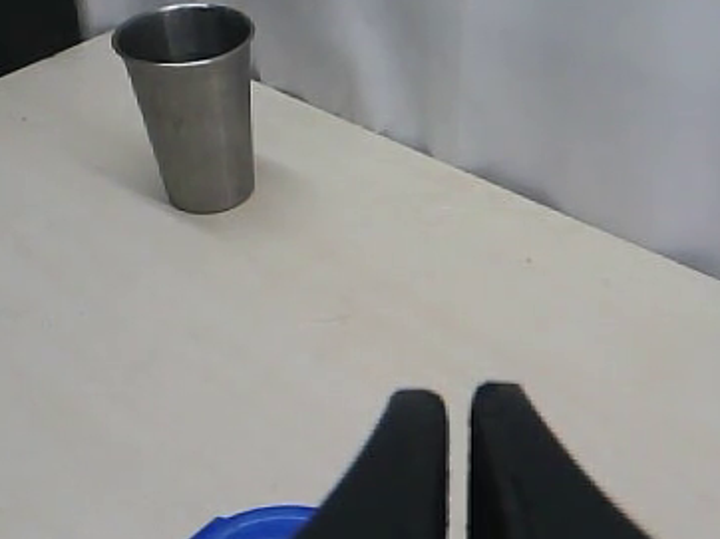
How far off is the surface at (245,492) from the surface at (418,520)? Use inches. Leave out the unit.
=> 17.1
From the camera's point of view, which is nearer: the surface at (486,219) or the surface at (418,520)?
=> surface at (418,520)
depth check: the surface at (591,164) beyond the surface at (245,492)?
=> yes
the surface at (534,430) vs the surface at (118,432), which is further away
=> surface at (118,432)
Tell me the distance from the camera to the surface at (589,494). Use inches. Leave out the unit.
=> 3.5
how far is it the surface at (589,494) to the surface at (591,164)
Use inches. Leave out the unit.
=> 23.0
